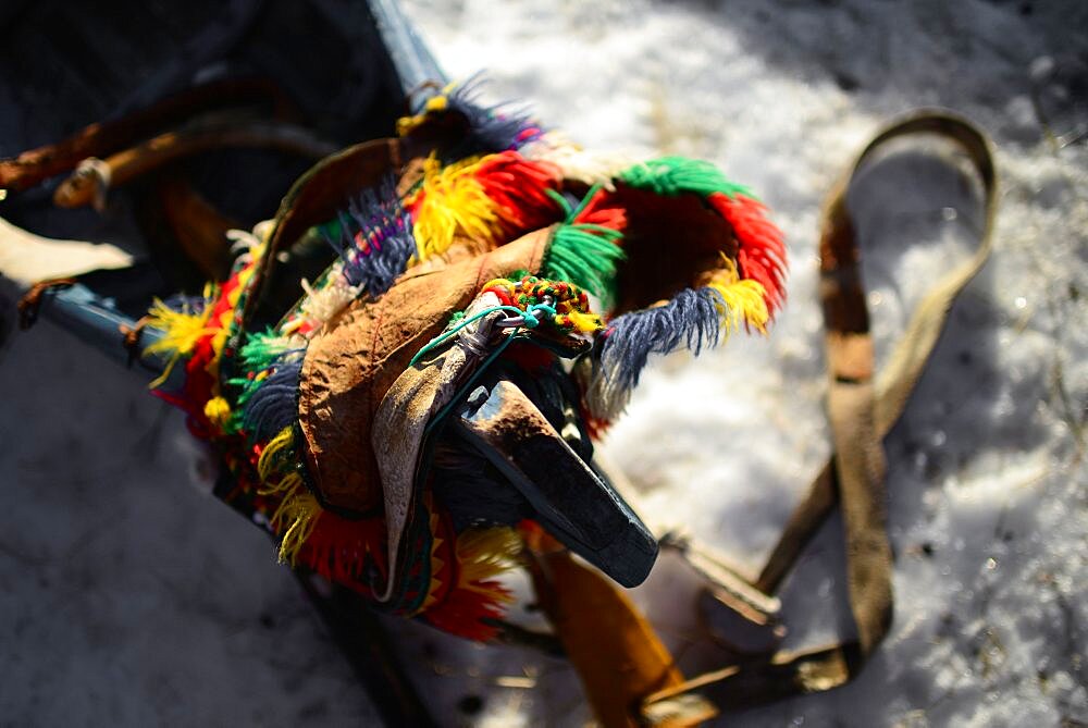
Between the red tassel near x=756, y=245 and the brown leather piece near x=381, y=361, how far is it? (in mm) 244 mm
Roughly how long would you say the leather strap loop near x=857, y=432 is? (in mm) 496 mm
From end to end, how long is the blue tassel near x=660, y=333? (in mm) 80 mm
